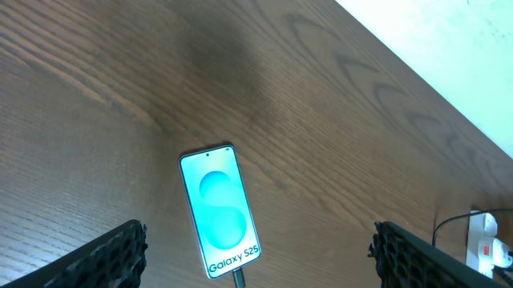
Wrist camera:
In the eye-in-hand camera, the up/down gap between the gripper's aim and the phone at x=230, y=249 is 17.5 centimeters down.
